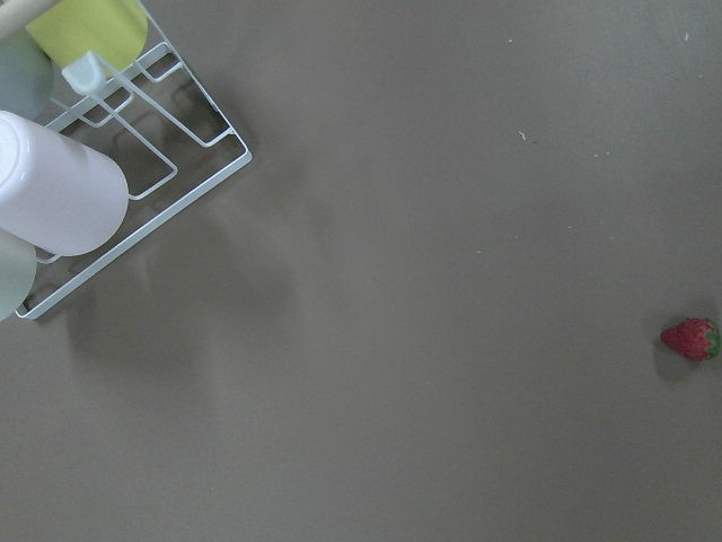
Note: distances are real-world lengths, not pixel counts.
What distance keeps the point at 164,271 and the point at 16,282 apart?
4.41 inches

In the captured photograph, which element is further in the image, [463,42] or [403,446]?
[463,42]

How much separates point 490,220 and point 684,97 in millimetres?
192

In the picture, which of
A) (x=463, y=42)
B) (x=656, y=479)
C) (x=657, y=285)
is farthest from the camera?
(x=463, y=42)

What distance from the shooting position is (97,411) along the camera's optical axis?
0.413 metres

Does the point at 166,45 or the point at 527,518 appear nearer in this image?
the point at 527,518

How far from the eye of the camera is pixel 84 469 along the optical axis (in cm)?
40.5

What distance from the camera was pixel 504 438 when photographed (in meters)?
0.389

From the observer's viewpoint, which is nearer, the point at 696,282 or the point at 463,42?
the point at 696,282

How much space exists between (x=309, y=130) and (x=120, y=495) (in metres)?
0.326

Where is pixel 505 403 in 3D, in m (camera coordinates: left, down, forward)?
(-0.108, 0.097, 0.394)

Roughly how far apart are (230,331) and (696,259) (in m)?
0.368

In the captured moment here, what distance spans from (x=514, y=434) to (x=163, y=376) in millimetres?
274

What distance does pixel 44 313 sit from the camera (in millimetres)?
431

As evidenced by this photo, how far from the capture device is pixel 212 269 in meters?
0.428

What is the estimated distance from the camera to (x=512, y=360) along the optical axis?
0.399 meters

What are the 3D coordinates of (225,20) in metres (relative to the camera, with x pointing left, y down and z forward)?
(0.122, -0.227, 0.470)

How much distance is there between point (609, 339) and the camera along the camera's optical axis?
39.7 centimetres

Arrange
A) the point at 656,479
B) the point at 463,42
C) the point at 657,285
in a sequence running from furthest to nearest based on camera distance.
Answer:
the point at 463,42 → the point at 657,285 → the point at 656,479

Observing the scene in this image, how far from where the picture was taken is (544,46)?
44.6cm

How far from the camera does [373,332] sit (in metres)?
0.410

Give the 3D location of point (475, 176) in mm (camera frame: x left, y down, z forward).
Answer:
(-93, -79, 428)

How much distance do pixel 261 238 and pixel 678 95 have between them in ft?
1.190
